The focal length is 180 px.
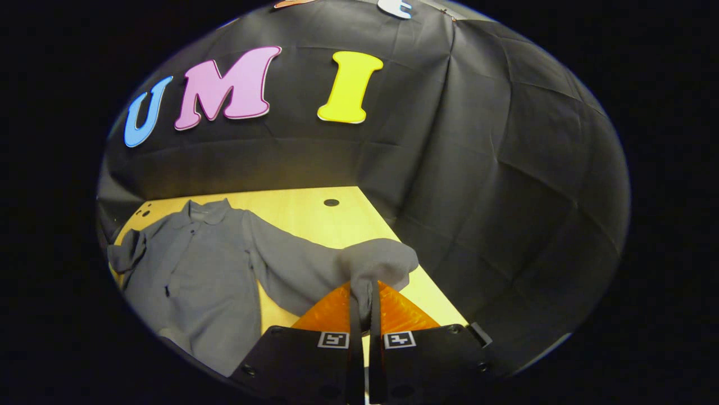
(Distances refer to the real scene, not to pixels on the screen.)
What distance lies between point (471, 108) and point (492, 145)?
17.8 cm

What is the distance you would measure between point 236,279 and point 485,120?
838 millimetres

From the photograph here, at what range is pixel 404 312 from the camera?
8.9cm

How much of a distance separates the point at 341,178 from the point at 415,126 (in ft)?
1.24

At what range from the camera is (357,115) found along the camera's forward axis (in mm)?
522

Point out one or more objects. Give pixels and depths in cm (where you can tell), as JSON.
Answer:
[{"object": "light wooden table", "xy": [304, 211], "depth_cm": 53.2}, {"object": "grey garment", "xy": [196, 270]}]

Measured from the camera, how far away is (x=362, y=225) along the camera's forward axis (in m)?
0.51

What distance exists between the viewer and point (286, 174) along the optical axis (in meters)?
0.60

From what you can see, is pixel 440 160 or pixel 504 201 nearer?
pixel 504 201

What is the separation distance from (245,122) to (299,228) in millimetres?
408

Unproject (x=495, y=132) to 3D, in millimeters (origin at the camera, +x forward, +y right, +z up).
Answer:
(425, 447, 282)

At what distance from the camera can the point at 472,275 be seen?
1.853 feet

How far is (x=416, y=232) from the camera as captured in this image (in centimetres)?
73.7

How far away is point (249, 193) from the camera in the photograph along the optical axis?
58.6 centimetres

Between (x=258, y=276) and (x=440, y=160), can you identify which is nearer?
(x=258, y=276)

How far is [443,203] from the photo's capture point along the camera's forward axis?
2.069 feet

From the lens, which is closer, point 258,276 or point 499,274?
point 258,276

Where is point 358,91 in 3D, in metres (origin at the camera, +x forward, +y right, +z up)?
(0.464, -0.008, 0.415)
